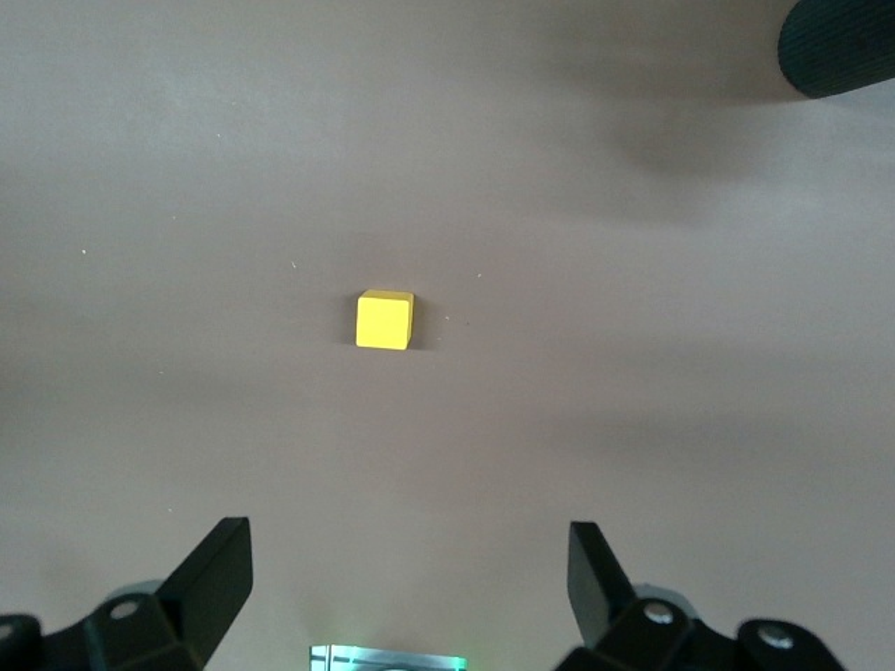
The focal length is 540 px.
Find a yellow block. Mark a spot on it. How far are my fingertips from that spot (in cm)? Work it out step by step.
Where the fingertips would meet: pixel (415, 534), depth ≈ 16.4 cm
Yellow block: pixel (383, 311), depth ≈ 52.1 cm
Forward = object depth − fingertip depth = 52.1 − 16.4 = 35.7 cm
Right of the fingertips ≈ -5.4 cm
Down from the fingertips ≈ -8.5 cm
Total distance = √(forward² + right² + down²) = √(35.7² + (-5.4)² + (-8.5)²) = 37.1 cm
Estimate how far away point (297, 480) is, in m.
0.622
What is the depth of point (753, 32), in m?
0.499
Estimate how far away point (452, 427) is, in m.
0.602
